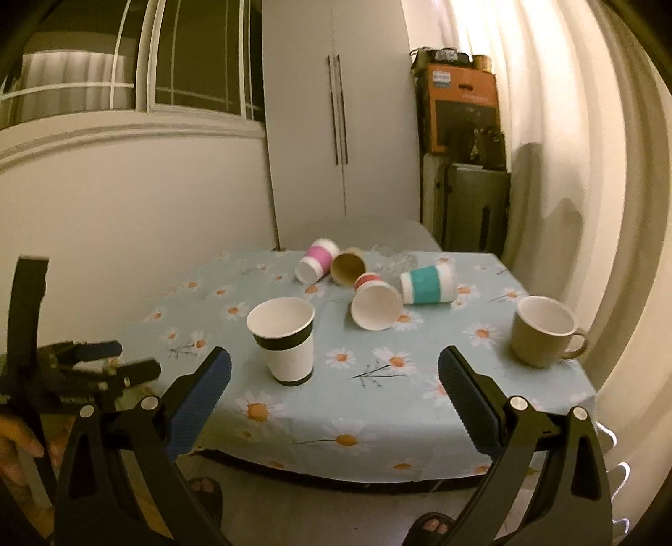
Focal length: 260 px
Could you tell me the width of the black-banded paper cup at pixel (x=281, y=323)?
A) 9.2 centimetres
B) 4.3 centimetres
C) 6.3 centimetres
C

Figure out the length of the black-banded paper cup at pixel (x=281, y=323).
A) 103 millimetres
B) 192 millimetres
A

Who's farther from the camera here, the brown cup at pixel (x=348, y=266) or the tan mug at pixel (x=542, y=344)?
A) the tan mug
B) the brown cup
B

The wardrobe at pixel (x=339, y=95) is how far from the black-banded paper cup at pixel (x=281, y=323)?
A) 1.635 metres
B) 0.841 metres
A

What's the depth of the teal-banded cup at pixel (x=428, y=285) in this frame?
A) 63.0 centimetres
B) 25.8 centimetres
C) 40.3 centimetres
C

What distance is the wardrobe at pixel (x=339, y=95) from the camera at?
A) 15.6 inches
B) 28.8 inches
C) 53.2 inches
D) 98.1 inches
C

